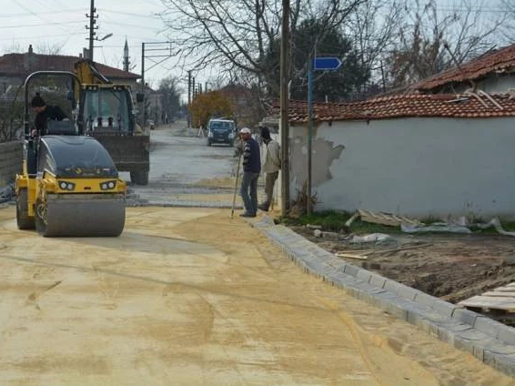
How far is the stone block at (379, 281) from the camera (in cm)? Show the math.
Opposite edges: (370, 278), (385, 283)
Real span ≈ 20.0 cm
Span in the image = √((385 − 370)² + (283 − 278)²) = 16 px
Focal length ≈ 910 px
Depth = focal length × real span / span in the image = 910 × 20.0 / 16 = 1137.5 cm
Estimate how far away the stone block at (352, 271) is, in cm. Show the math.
Opposite edges: (344, 267), (358, 272)
Real span ≈ 20.2 cm
Span in the image = √((358 − 344)² + (272 − 267)²) = 15 px
Depth = focal length × real span / span in the image = 910 × 20.2 / 15 = 1225.5 cm
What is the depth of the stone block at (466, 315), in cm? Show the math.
Opposite edges: (453, 311), (476, 320)
Real span ≈ 25.0 cm
Span in the image = √((476 − 453)² + (320 − 311)²) = 25 px
Depth = focal length × real span / span in the image = 910 × 25.0 / 25 = 910.0 cm
